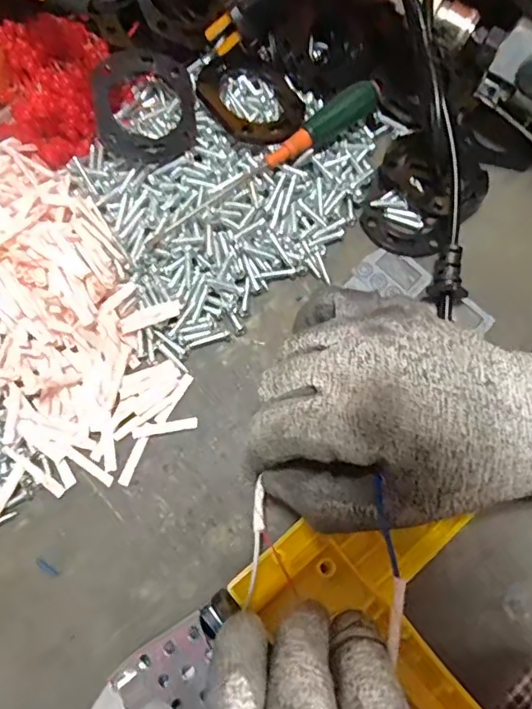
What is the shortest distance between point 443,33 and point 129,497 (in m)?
0.287

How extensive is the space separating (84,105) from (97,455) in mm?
173

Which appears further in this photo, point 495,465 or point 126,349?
point 126,349

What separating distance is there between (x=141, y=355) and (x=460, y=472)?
160 millimetres

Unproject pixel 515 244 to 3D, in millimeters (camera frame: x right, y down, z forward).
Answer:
(137, -60, 299)

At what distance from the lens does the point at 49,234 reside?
261 mm

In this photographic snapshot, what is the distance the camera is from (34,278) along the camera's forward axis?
25.3 cm

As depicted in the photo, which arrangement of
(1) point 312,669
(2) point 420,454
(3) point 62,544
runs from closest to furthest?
(1) point 312,669, (2) point 420,454, (3) point 62,544

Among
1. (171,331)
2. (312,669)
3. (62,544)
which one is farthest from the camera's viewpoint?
(171,331)

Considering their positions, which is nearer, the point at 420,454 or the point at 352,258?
the point at 420,454

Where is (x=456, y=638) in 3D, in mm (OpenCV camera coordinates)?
(85, 126, 242)

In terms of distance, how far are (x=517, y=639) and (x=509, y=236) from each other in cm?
20.0

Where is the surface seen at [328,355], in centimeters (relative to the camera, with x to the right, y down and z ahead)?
(2.4, 0.0, 21.2)

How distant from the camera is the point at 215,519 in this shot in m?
0.256

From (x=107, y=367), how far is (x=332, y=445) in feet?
0.415

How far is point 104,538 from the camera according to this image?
25.2 centimetres

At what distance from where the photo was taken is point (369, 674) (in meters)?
0.171

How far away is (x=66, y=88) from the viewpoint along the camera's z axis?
26.8cm

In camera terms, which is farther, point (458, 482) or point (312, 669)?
point (458, 482)

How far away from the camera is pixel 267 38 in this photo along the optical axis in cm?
29.8

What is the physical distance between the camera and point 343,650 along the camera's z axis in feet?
0.606

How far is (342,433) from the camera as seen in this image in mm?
193

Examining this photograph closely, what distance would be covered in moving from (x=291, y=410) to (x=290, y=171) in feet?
0.476
